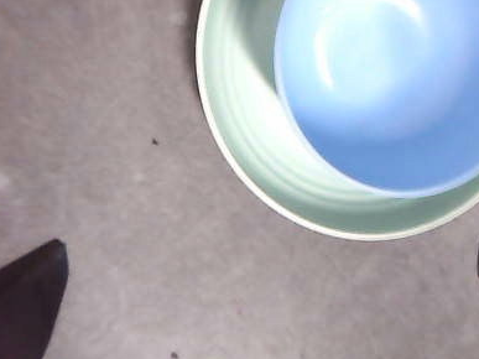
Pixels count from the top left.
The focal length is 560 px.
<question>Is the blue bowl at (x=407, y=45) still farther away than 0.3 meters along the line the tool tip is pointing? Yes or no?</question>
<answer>No</answer>
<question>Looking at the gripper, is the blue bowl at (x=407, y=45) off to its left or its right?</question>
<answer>right</answer>
